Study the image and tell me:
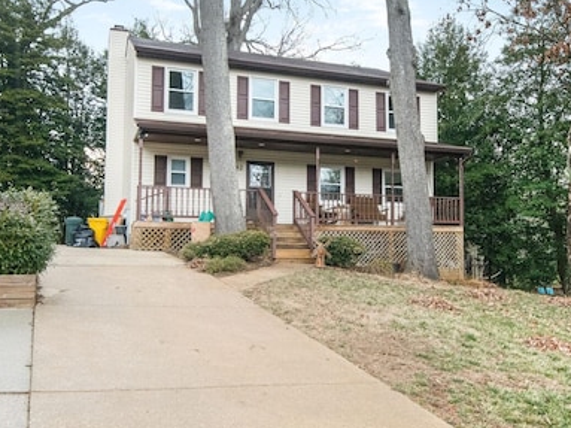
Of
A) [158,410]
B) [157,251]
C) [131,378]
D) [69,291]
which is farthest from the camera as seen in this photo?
[157,251]

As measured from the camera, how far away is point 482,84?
2170 cm

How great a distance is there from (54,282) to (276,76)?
12.2 metres

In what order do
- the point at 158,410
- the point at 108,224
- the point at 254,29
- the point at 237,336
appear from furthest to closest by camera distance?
the point at 254,29, the point at 108,224, the point at 237,336, the point at 158,410

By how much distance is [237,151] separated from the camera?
17.1 metres

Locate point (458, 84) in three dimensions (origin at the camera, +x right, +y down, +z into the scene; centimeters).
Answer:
(752, -564, 2279)

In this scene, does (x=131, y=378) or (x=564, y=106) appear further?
(x=564, y=106)

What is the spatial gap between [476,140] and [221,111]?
12.7m

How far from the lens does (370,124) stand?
19163mm

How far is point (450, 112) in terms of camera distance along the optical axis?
22565mm

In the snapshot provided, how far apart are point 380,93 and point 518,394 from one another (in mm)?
16411

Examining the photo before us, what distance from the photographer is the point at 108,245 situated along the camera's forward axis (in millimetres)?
16054

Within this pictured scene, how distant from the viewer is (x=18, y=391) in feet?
12.0

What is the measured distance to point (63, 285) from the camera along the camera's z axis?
302 inches

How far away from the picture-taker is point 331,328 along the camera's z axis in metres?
6.08

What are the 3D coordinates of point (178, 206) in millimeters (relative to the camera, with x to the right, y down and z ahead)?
(-3171, -230, 16158)

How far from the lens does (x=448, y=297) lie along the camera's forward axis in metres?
8.56

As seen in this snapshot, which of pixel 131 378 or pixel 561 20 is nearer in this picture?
pixel 131 378

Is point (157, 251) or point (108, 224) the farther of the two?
point (108, 224)

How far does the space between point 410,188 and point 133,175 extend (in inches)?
358

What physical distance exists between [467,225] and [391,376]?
18.0m

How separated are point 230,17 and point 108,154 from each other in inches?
275

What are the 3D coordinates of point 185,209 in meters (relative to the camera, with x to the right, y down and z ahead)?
(-2.95, -0.14, 16.16)
